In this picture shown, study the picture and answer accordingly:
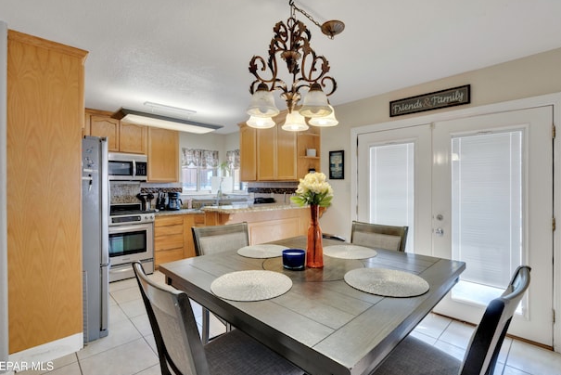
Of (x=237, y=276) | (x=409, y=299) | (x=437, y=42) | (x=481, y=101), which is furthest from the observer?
(x=481, y=101)

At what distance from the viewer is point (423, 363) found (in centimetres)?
118

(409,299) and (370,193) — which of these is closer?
(409,299)

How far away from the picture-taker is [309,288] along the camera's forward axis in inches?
50.6

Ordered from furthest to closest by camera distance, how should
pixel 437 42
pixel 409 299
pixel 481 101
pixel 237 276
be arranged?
pixel 481 101 > pixel 437 42 > pixel 237 276 > pixel 409 299

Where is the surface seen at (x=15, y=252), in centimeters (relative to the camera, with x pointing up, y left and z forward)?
(-45, 182, 189)

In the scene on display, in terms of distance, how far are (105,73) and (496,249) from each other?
13.0ft

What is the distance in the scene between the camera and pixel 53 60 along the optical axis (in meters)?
2.03

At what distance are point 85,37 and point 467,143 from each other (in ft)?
10.8

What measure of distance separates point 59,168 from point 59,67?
77 cm

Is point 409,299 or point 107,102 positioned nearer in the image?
point 409,299

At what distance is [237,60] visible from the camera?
2330 mm

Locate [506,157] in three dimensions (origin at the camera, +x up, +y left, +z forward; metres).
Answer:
(0.26, -1.96, 2.28)

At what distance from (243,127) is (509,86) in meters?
3.49

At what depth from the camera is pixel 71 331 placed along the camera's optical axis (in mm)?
2127

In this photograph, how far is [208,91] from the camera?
3.08 m

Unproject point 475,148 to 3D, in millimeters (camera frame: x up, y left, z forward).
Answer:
(356, -1803, 2445)

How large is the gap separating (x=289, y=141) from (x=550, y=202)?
110 inches

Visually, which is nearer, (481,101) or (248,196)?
(481,101)

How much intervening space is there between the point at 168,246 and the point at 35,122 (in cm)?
256

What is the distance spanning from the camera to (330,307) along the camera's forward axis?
42.6 inches

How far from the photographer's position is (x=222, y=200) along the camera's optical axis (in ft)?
17.2

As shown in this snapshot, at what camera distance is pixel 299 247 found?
2053mm
